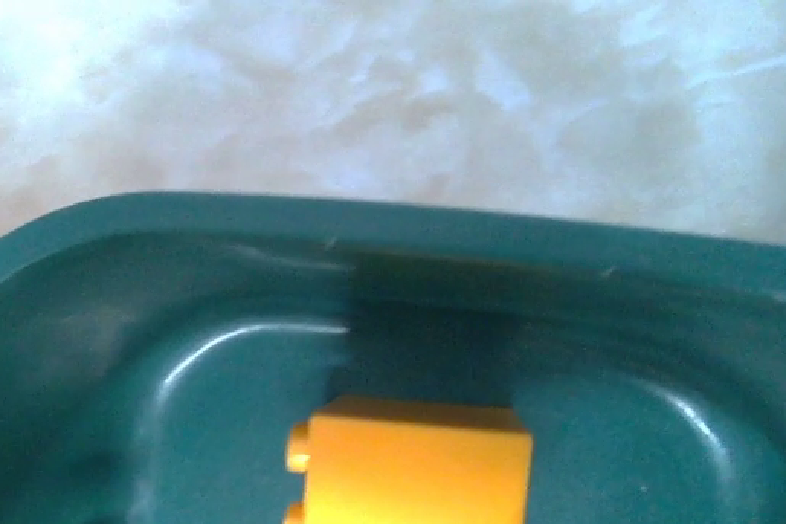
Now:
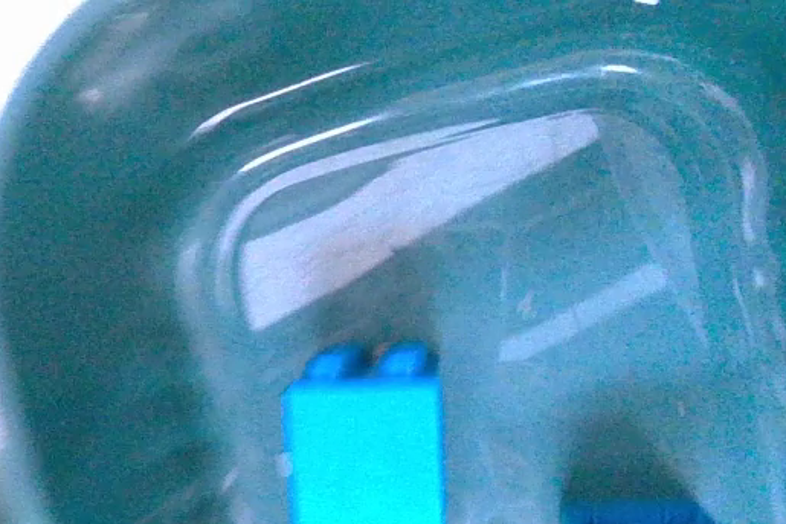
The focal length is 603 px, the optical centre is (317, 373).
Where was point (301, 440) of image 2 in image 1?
moved
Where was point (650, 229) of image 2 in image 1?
out of view
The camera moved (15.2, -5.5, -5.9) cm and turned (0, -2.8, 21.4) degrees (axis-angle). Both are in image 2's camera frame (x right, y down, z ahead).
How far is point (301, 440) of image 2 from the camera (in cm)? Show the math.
Same point in image 1: it moved, so can't triangulate
Estimated depth ~ 12.7 cm
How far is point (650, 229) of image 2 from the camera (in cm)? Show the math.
Same point in image 1: out of view, so can't triangulate
Estimated depth ~ 13.5 cm
